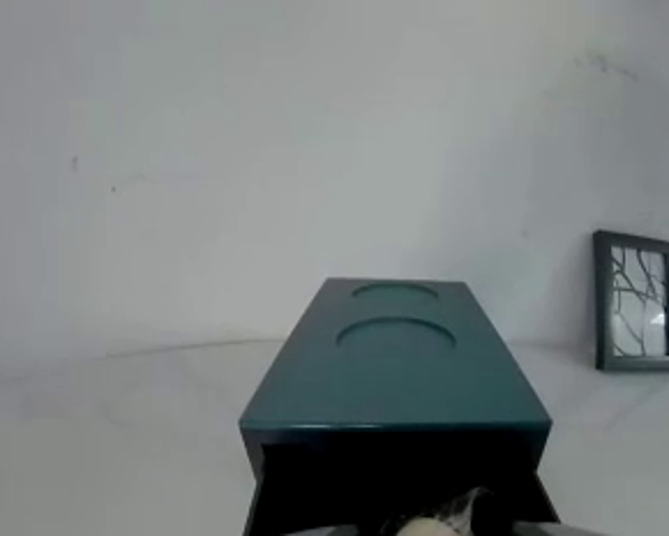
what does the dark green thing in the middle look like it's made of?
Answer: smooth plastic or painted metal
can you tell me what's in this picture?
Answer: a dark green box with an open, dark front sits on a white surface against a pale wall, with part of a dark-framed picture off to the right.
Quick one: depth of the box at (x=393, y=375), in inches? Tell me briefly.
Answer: Roughly 7.2in from the viewpoint.
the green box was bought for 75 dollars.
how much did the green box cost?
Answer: the green box cost 75 dollars.
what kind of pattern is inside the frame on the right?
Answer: dark branching lines on white
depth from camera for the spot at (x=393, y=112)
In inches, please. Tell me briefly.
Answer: The spot at (x=393, y=112) sits about 13.0in away.
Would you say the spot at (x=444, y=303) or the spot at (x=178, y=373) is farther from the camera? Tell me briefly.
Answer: The spot at (x=178, y=373) is the more distant one.
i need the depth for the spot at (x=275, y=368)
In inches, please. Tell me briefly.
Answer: Maybe 7.9in.
